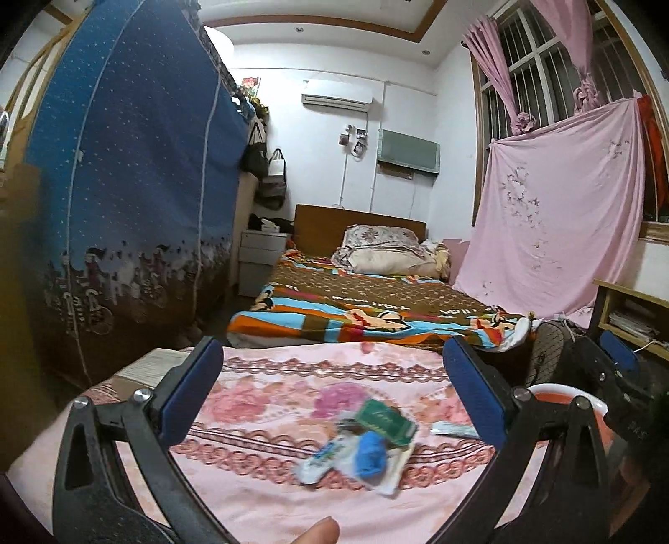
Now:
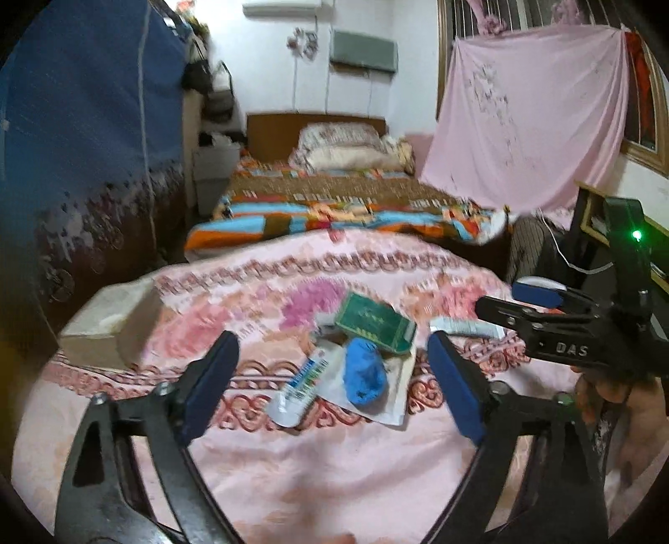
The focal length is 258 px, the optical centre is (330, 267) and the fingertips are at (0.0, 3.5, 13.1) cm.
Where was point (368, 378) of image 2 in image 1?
[373, 459]
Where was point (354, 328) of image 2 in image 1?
[369, 424]
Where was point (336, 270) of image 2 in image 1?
[362, 377]
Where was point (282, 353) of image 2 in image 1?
[310, 434]
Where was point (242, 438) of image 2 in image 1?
[269, 486]
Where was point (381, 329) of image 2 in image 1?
[389, 427]
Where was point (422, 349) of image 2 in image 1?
[420, 444]
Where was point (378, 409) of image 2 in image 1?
[376, 482]
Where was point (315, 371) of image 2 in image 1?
[334, 450]
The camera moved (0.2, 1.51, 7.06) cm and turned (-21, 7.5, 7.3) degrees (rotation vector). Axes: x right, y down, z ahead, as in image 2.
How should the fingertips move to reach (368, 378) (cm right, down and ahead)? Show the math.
Same point in image 1: (373, 459)
Lens distortion: too large to triangulate
Depth by eye ≈ 15.4 cm
Right of the camera ≈ 2.5 cm
Down from the camera ≈ 7.2 cm
From the fingertips = (right, down, depth) - fingertips = (2.5, 7.2, 15.4) - (0.0, 3.5, 13.1) = (2.5, 3.7, 2.3) cm
Between the fingers? no
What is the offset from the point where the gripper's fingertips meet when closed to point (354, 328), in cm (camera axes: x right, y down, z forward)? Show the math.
Same point in image 1: (369, 424)
Lens distortion: too large to triangulate
Depth by eye ≈ 18.3 cm
Right of the camera = (x - centre x) × depth / focal length = (354 - 330) × 18.3 / 258 = 1.7 cm
Down from the camera = (y - centre y) × depth / focal length = (328 - 267) × 18.3 / 258 = 4.3 cm
From the fingertips = (right, down, depth) - fingertips = (1.7, 4.3, 18.3) - (0.0, 3.5, 13.1) = (1.7, 0.8, 5.2) cm
Between the fingers? no
